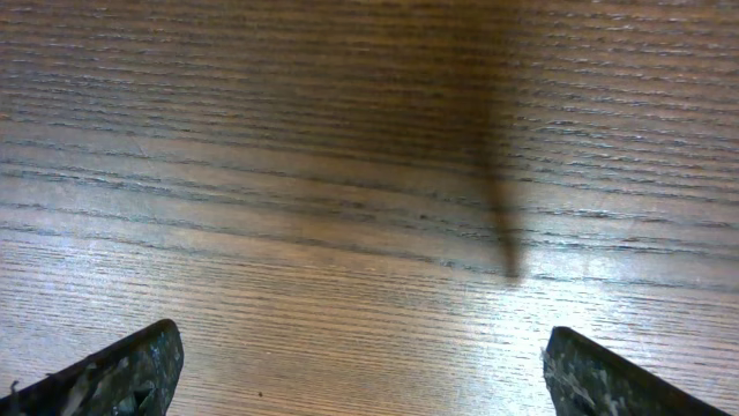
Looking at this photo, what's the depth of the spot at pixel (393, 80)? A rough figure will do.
92 mm
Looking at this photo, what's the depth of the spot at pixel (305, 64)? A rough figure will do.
93 mm
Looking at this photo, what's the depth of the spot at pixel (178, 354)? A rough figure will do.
94 mm
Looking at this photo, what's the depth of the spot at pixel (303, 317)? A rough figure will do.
124 mm
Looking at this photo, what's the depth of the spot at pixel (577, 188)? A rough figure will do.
98 mm
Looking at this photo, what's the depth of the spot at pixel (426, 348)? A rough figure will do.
124 mm
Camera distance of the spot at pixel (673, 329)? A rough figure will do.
111 mm
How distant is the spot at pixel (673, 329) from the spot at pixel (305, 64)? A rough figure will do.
130 mm
